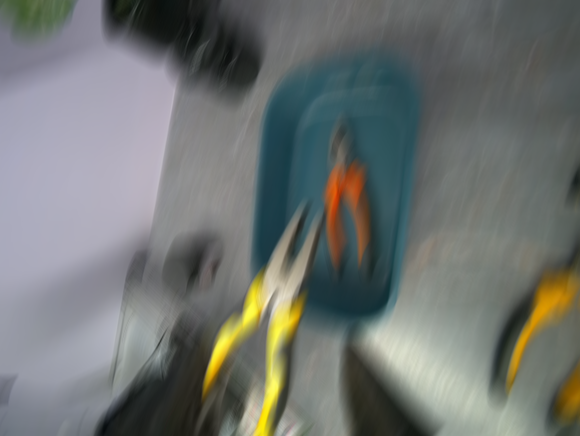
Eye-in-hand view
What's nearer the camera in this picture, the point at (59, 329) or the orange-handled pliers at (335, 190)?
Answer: Of the point at (59, 329) and the orange-handled pliers at (335, 190), the camera is closer to the orange-handled pliers at (335, 190).
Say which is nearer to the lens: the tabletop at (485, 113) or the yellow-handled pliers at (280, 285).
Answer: Of the tabletop at (485, 113) and the yellow-handled pliers at (280, 285), the lower depth value goes to the yellow-handled pliers.
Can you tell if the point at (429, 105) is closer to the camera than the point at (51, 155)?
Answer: Yep
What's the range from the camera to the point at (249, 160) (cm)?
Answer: The photo places the point at (249, 160) at a depth of 38 cm.
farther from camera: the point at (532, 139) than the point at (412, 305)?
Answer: Nope
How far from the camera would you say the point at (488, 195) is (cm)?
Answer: The distance from the camera to the point at (488, 195) is 24 cm.
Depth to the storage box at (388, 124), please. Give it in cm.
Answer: Relative to the camera, the storage box at (388, 124) sits at a depth of 28 cm.
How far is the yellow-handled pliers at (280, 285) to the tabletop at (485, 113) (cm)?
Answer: The estimated distance from the tabletop at (485, 113) to the yellow-handled pliers at (280, 285) is 24 cm.
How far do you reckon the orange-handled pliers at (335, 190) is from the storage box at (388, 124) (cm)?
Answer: In the real scene, the orange-handled pliers at (335, 190) and the storage box at (388, 124) are separated by 9 cm, point to point.
